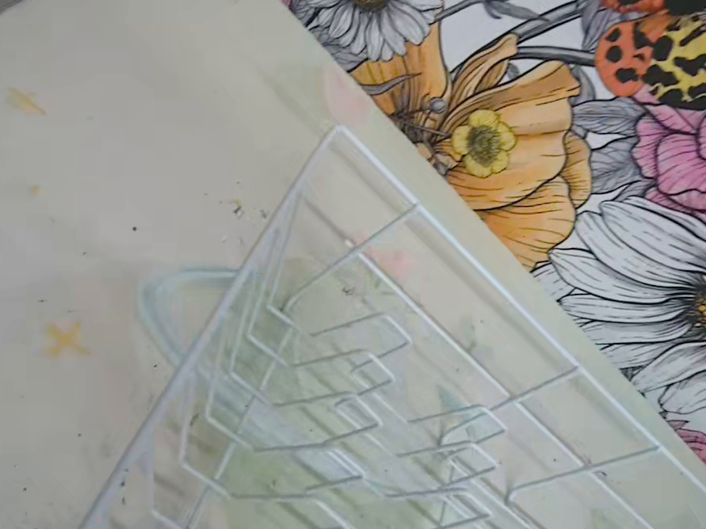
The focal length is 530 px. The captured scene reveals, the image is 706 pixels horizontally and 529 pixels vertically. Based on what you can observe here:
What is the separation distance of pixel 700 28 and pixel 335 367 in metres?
0.339

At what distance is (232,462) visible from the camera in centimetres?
29.5

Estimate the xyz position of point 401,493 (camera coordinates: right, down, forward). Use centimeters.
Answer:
(3.1, 14.4, 35.8)

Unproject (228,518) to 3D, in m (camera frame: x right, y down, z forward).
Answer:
(-0.069, 0.130, 0.283)

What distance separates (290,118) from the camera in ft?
1.397

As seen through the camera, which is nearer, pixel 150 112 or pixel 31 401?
pixel 31 401

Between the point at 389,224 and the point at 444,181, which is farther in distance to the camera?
the point at 444,181

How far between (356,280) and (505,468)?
0.185 metres

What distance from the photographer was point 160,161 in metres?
0.338

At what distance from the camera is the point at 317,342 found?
0.363 metres

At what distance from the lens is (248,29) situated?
0.435m

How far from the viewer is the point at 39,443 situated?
241mm

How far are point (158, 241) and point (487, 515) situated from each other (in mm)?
294

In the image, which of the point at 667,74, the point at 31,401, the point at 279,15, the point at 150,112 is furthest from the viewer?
the point at 279,15

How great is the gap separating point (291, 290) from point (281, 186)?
7.7cm

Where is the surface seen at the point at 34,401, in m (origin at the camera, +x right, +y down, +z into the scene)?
(-0.155, 0.062, 0.246)

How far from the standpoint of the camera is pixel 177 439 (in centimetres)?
28.1

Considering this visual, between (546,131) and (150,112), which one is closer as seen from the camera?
(150,112)

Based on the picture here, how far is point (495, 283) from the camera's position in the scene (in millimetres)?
501

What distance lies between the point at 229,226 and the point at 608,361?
0.439 metres

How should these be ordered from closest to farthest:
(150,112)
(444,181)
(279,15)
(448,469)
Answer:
(150,112), (448,469), (279,15), (444,181)

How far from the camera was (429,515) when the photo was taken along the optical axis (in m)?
0.368

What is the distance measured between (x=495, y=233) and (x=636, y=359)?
0.206 m
